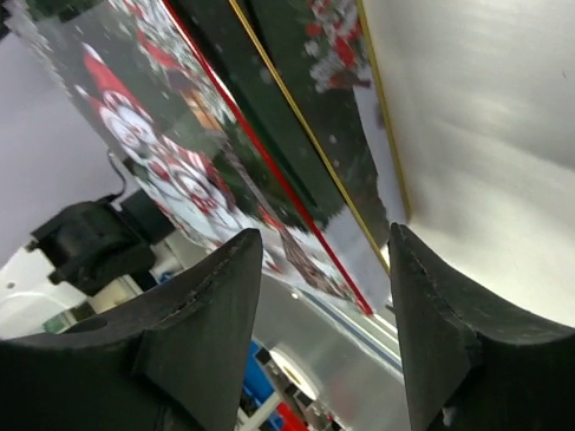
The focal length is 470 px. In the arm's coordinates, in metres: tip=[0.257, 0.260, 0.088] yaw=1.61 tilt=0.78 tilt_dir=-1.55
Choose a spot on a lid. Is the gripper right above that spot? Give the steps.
Lid: pixel (138, 113)
Where the gripper would land: (439, 139)
Error right in the image ≈ -0.104 m
Error up in the image ≈ -0.007 m, after correcting for the viewing angle (in raw pixels, the point is above the landing spot)
Image right, in the arm's axes = (cos(yaw), sin(yaw)) = (cos(1.61), sin(1.61)) = (-0.039, 0.999)
Image up, in the arm's axes = (-sin(yaw), cos(yaw)) = (-0.999, -0.039)
Move = error right · image right + error up · image up = -0.104 · (-0.039, 0.999) + (-0.007) · (-0.999, -0.039) = (0.011, -0.104) m
New position = tip + move = (0.257, 0.260) + (0.011, -0.104) = (0.268, 0.156) m
Length of the move = √(0.011² + (-0.104)²) = 0.105 m
Lined up (within 0.02 m)? 0.105 ≥ 0.02, so no
